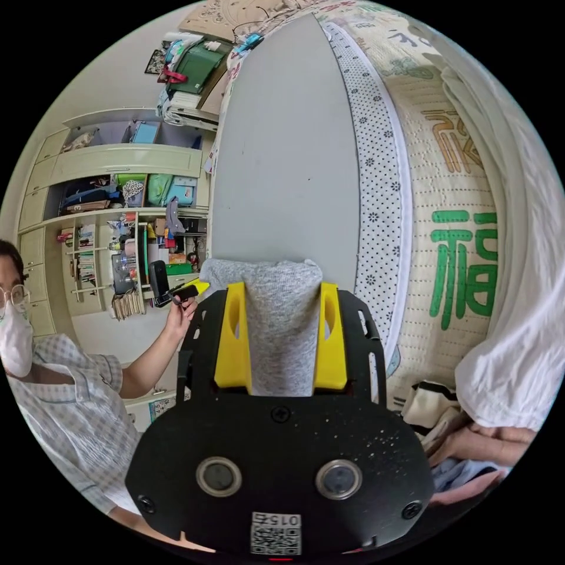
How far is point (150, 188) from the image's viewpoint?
4.292ft

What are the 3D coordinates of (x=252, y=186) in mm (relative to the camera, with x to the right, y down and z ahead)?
(-61, -194, 279)

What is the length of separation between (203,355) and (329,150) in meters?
0.24

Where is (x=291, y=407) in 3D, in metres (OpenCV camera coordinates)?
(0.003, 0.039, 0.047)

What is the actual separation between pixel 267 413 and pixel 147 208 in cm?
214.3

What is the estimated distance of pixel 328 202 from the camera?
0.568 ft

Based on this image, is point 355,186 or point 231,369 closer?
point 231,369

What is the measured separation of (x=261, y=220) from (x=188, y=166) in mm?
2109

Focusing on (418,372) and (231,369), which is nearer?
(231,369)

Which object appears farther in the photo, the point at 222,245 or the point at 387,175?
the point at 222,245

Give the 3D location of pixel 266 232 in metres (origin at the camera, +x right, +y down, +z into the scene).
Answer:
(-0.027, -0.090, 0.258)

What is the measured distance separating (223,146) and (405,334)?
0.61 m

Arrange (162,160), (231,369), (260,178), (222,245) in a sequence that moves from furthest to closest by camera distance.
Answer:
(162,160)
(222,245)
(260,178)
(231,369)

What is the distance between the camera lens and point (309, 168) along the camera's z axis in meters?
0.18

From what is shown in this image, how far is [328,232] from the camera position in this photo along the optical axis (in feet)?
0.59

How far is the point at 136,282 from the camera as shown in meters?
1.50

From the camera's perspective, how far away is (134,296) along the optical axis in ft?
4.74

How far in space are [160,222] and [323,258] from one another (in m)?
2.10

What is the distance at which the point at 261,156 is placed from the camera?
0.25 m

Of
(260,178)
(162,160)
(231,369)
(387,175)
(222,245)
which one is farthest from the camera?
(162,160)

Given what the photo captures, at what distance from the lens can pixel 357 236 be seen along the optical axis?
0.514ft

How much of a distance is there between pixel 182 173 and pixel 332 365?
2294 millimetres

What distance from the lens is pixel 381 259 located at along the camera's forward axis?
0.470ft
